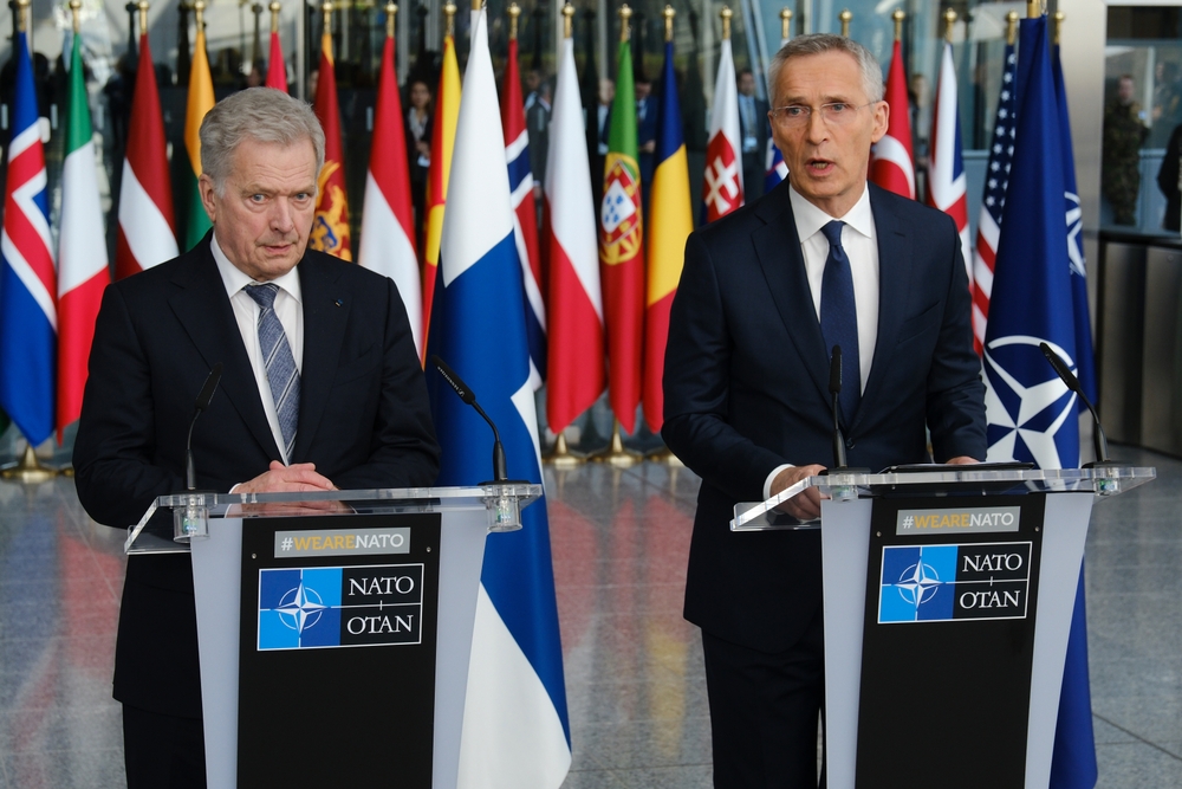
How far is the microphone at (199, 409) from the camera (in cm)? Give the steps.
Edges: (216, 364), (187, 490)
Actual size parallel to the image plane ~ 15.6 cm
Size in pixels = sqrt((216 - 187)**2 + (490 - 364)**2) = 129 px
Focal length ~ 2860 px
Depth = focal length * actual size / size in pixels = 2860 * 15.6 / 129 = 345.9 cm
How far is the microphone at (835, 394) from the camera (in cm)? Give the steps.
Edges: (833, 346), (840, 470)
Actual size parallel to the image plane ~ 15.4 cm
Size in pixels = sqrt((840 - 833)**2 + (470 - 346)**2) = 124 px
Depth = focal length * actual size / size in pixels = 2860 * 15.4 / 124 = 355.2 cm
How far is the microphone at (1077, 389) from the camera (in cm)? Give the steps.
Edges: (1047, 344), (1104, 462)
Actual size parallel to the image plane ~ 16.8 cm
Size in pixels = sqrt((1104 - 1047)**2 + (462 - 344)**2) = 131 px
Depth = focal length * actual size / size in pixels = 2860 * 16.8 / 131 = 366.8 cm
